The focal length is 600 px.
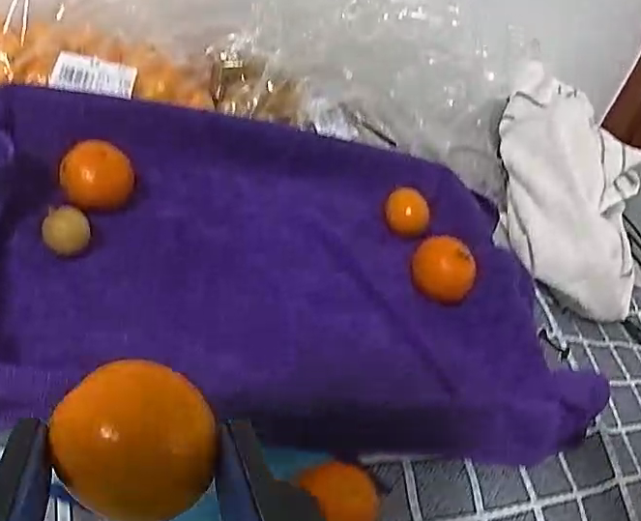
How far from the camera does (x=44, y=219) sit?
0.274 metres

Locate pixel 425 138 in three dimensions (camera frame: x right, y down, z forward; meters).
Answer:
(0.097, -0.106, 0.518)

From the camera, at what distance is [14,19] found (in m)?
0.348

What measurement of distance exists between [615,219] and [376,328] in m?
0.297

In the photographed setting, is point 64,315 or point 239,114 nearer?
point 64,315

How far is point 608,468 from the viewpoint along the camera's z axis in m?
0.352

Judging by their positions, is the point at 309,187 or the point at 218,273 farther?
the point at 309,187

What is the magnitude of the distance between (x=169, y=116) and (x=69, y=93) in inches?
2.55

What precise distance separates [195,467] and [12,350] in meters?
0.171

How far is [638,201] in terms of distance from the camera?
70.6cm

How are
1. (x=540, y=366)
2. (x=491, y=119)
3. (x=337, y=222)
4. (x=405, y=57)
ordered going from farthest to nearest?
(x=491, y=119) > (x=405, y=57) > (x=337, y=222) > (x=540, y=366)

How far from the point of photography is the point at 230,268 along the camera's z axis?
32.8 cm

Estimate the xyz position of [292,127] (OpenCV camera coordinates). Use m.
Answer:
(-0.016, -0.089, 0.396)

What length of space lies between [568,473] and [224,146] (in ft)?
0.999

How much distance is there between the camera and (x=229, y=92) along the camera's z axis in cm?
42.4

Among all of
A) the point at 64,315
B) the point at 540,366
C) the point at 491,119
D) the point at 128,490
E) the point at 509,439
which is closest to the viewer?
the point at 128,490

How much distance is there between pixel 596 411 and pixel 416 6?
0.331 m

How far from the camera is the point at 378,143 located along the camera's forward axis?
451 mm

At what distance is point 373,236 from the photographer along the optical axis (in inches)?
15.88

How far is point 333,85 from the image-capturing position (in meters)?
0.440

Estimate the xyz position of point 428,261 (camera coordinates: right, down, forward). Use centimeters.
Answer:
(6.9, 0.0, 37.2)

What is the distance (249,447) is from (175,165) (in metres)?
0.287

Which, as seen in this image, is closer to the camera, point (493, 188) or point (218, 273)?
point (218, 273)
